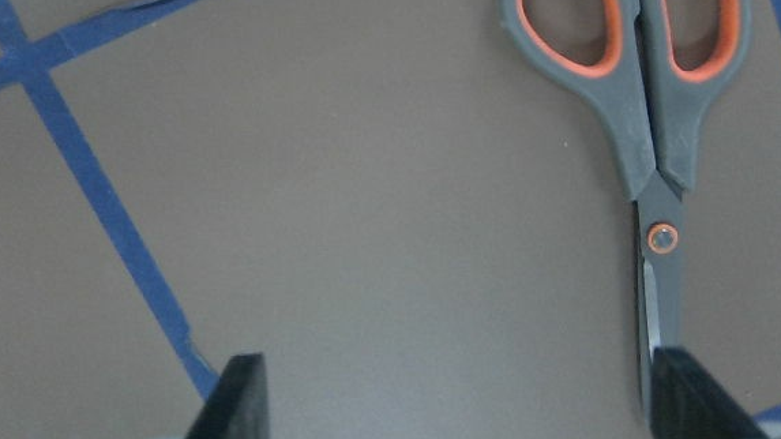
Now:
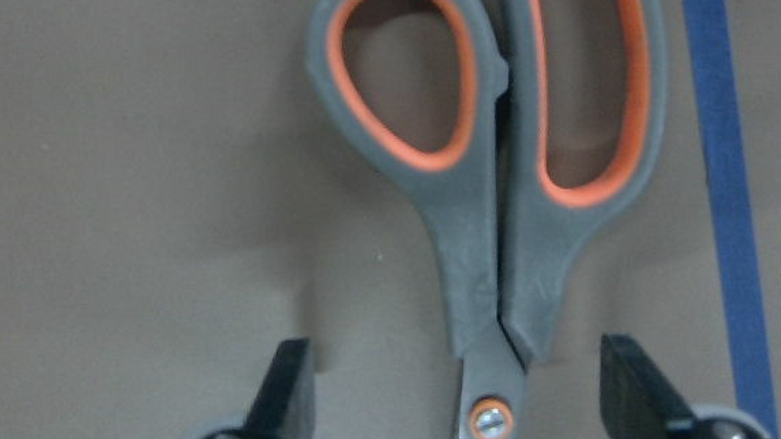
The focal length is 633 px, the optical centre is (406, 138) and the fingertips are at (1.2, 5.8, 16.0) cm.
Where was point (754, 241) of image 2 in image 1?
out of view
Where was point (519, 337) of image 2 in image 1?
[674, 177]
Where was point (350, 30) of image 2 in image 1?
out of view
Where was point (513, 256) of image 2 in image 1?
[661, 123]
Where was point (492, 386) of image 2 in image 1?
[660, 214]
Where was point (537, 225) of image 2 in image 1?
[676, 98]
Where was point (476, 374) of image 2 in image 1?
[647, 209]
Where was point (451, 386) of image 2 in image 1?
[628, 222]
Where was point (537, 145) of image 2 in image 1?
[667, 44]
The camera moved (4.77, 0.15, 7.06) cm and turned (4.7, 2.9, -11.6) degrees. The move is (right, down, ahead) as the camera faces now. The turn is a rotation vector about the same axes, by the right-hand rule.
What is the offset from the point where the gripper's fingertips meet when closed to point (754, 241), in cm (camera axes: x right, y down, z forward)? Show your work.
In image 1: out of view, so can't triangulate
Estimated depth ≈ 15.7 cm
Right of the camera = (x − centre x) × depth / focal length = (754 − 406) × 15.7 / 633 = 8.6 cm
Down from the camera = (y − centre y) × depth / focal length = (241 − 138) × 15.7 / 633 = 2.6 cm
From the fingertips = (right, down, depth) − fingertips = (8.6, 2.6, 15.7) − (1.2, 5.8, 16.0) = (7.4, -3.2, -0.3) cm
Would closing now pinch that exact spot? no
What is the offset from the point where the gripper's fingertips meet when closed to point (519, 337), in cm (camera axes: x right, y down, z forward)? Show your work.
In image 1: (674, 177)
Lens distortion: small
Without the rotation = (674, 177) rotated by (-4.7, -2.9, 11.6) degrees = (622, 278)
Parallax in x = 622 − 519 = 103 px
Pixels from centre = 622 − 406 = 216 px
Depth = (focal length × move right − pixels from centre × move ahead) / parallax = (633 × 4.77 − 216 × 7.06) / 103 = (3019.41 − 1524.96) / 103 = 1494.45 / 103 = 14.5 cm
Right of the camera = (x − centre x) × depth / focal length = (519 − 406) × 14.5 / 633 = 2.6 cm
Down from the camera = (y − centre y) × depth / focal length = (337 − 138) × 14.5 / 633 = 4.6 cm
From the fingertips = (right, down, depth) − fingertips = (2.6, 4.6, 14.5) − (1.2, 5.8, 16.0) = (1.4, -1.2, -1.5) cm
Would closing now pinch that exact spot? maybe
